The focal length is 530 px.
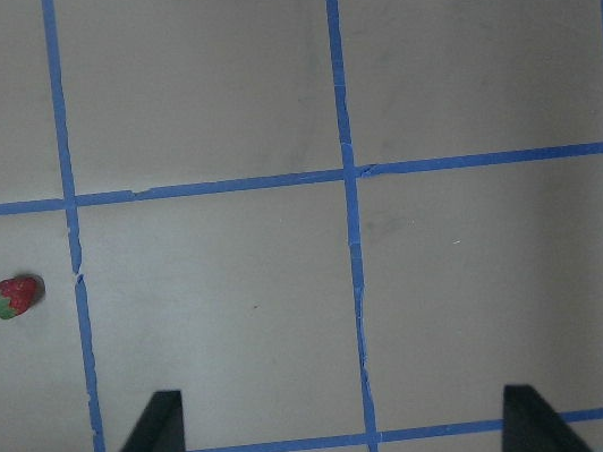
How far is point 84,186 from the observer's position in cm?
45.4

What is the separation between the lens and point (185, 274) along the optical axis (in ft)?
1.52

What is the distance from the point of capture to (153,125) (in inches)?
17.76

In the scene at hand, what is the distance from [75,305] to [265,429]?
0.662 ft

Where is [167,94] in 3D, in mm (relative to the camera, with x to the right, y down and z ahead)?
(-115, -113, 449)

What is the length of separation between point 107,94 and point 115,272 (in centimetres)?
15.4

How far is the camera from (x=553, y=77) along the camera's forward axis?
0.45 metres

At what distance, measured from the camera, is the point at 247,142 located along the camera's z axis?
45.4cm

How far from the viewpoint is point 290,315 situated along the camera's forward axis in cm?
46.8

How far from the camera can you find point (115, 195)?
45.6 cm

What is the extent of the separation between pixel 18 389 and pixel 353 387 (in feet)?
0.97

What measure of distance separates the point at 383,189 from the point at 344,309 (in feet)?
0.37

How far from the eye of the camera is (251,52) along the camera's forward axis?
447 mm

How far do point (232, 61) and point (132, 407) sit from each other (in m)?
0.32

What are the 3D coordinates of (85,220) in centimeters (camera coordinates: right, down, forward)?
(-18.8, -0.5, 45.7)

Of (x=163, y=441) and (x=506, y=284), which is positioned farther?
(x=506, y=284)

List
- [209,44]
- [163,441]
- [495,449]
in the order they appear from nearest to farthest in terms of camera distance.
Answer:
[163,441], [209,44], [495,449]

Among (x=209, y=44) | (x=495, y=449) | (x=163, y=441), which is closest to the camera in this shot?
(x=163, y=441)

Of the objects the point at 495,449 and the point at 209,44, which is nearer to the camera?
the point at 209,44

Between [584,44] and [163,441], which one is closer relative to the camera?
[163,441]

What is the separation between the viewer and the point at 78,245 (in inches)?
18.07

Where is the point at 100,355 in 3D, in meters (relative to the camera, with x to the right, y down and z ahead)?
(-0.178, 0.114, 0.468)

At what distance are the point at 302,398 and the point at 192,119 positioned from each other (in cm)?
26.5
